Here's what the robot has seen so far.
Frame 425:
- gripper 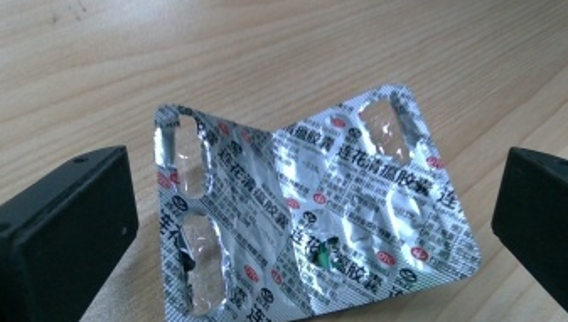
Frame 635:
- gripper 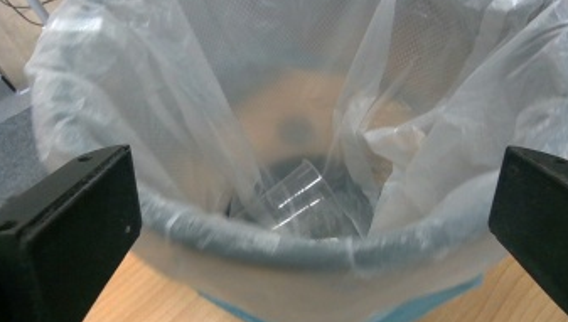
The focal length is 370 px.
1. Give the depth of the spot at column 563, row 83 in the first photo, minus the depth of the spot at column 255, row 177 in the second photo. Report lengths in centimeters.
-22.3 cm
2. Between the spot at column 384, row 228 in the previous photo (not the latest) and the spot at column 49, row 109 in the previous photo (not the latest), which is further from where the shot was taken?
The spot at column 49, row 109 in the previous photo (not the latest)
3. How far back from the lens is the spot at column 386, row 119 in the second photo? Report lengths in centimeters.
Approximately 29.8 cm
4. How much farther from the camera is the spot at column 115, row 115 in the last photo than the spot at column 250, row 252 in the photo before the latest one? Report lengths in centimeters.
6.8 cm
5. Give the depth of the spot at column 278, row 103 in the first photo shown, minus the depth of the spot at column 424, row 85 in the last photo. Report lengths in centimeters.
-13.7 cm
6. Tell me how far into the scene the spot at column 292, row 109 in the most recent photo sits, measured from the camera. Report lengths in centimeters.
Approximately 35.2 cm
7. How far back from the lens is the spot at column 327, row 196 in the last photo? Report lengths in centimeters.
Approximately 38.9 cm
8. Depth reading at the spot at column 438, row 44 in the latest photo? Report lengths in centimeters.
Approximately 24.2 cm
